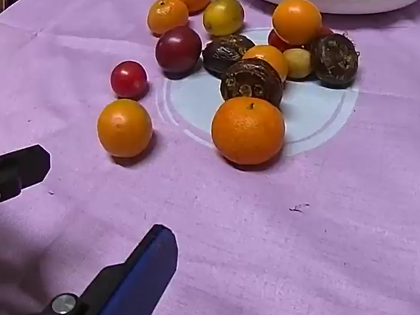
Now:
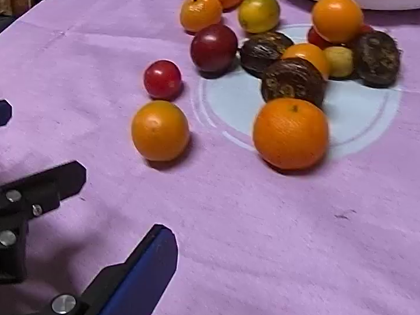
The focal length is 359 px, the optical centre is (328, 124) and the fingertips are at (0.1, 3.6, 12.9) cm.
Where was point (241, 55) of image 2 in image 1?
[204, 57]
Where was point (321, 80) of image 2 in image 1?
[279, 80]
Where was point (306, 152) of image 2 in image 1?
[262, 149]
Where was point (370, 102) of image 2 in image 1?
[327, 102]
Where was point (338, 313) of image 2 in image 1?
[291, 301]
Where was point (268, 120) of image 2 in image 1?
[226, 118]
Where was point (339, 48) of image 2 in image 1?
[298, 49]
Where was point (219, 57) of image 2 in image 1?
[183, 58]
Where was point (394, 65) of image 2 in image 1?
[351, 66]
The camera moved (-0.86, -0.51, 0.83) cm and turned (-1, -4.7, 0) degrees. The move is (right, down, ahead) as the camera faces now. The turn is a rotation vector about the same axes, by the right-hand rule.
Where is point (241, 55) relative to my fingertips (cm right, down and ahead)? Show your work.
Same point in image 1: (204, 57)
Lens distortion: small
Corrected for the turn = (204, 57) rotated by (1, 4.7, 0) degrees = (236, 52)
Parallax in x = 236 − 241 = -5 px, too small to triangulate
Depth by eye ≈ 27.4 cm
Right of the camera ≈ -6.8 cm
Down from the camera ≈ -5.5 cm
Offset = (right, down, depth) − fingertips = (-6.8, -5.5, 27.4) − (0.1, 3.6, 12.9) = (-6.9, -9.1, 14.5) cm
Between the fingers? no
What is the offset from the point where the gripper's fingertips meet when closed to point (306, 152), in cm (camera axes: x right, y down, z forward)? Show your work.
Same point in image 1: (262, 149)
Lens distortion: small
Corrected for the turn = (262, 149) rotated by (1, 4.7, 0) degrees = (292, 142)
Parallax in x = 292 − 306 = -14 px
Pixels from centre = 292 − 328 = -36 px
Depth = (focal length × move right − pixels from centre × move ahead) ÷ parallax = (359 × (-0.86) − (-36) × 0.83) ÷ (-14) = (-308.74 − (-29.88)) ÷ (-14) = -278.86 ÷ (-14) = 19.9 cm
Right of the camera = (x − centre x) × depth ÷ focal length = (306 − 328) × 19.9 ÷ 359 = -1.2 cm
Down from the camera = (y − centre y) × depth ÷ focal length = (152 − 124) × 19.9 ÷ 359 = 1.6 cm
Offset = (right, down, depth) − fingertips = (-1.2, 1.6, 19.9) − (0.1, 3.6, 12.9) = (-1.3, -2.0, 7.0) cm
Between the fingers? no
